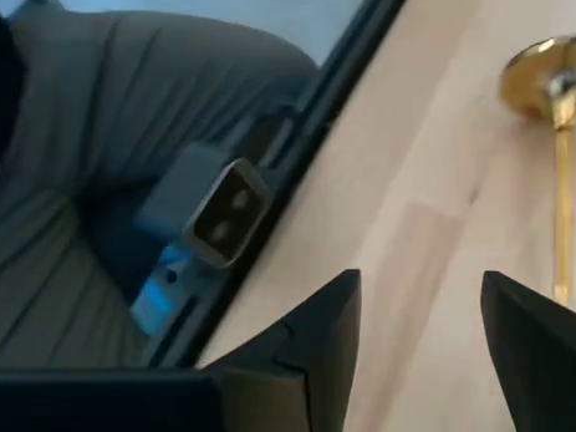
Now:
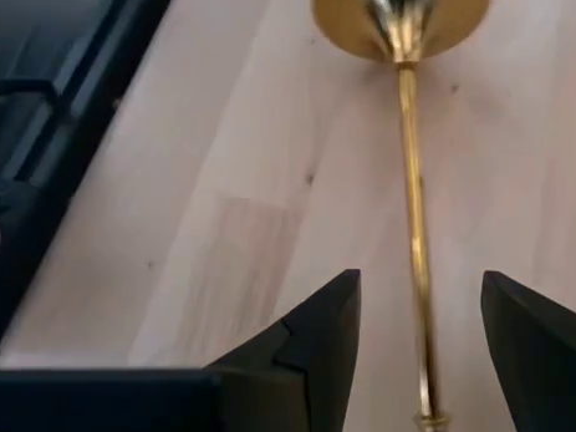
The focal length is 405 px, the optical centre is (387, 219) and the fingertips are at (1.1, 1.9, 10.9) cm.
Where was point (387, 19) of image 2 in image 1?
[555, 94]
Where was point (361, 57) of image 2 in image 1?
[518, 114]
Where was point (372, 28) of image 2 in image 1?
[540, 98]
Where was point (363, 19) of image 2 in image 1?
[537, 91]
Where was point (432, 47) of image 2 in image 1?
out of view
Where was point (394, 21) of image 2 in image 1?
[562, 97]
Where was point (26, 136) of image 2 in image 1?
[275, 142]
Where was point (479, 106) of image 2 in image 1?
out of view
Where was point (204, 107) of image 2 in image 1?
[395, 137]
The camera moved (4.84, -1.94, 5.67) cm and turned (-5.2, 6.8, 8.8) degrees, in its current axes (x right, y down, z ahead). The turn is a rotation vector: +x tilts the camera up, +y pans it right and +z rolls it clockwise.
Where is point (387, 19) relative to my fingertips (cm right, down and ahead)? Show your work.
In image 1: (555, 94)
Lens distortion: small
Corrected for the turn = (555, 94) rotated by (5.2, -6.8, -8.8) degrees = (483, 37)
Shift in x = 483 - 387 = 96 px
Pixels from centre = 483 - 387 = 96 px
Depth = (focal length * move right - pixels from centre * move ahead) / shift = (405 * 4.84 - 96 * 5.67) / 96 = (1960.2 - 544.32) / 96 = 1415.88 / 96 = 14.7 cm
Right of the camera = (x - centre x) * depth / focal length = (387 - 387) * 14.7 / 405 = 0.0 cm
Down from the camera = (y - centre y) * depth / focal length = (19 - 219) * 14.7 / 405 = -7.3 cm
Offset = (right, down, depth) - fingertips = (0.0, -7.3, 14.7) - (1.1, 1.9, 10.9) = (-1.1, -9.2, 3.8) cm
Between the fingers? no
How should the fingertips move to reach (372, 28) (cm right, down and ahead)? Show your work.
In image 1: (540, 98)
Lens distortion: small
Corrected for the turn = (540, 98) rotated by (5.2, -6.8, -8.8) degrees = (469, 43)
Shift in x = 469 - 372 = 97 px
Pixels from centre = 469 - 387 = 82 px
Depth = (focal length * move right - pixels from centre * move ahead) / shift = (405 * 4.84 - 82 * 5.67) / 97 = (1960.2 - 464.94) / 97 = 1495.26 / 97 = 15.4 cm
Right of the camera = (x - centre x) * depth / focal length = (372 - 387) * 15.4 / 405 = -0.6 cm
Down from the camera = (y - centre y) * depth / focal length = (28 - 219) * 15.4 / 405 = -7.3 cm
Offset = (right, down, depth) - fingertips = (-0.6, -7.3, 15.4) - (1.1, 1.9, 10.9) = (-1.7, -9.2, 4.5) cm
Between the fingers? no
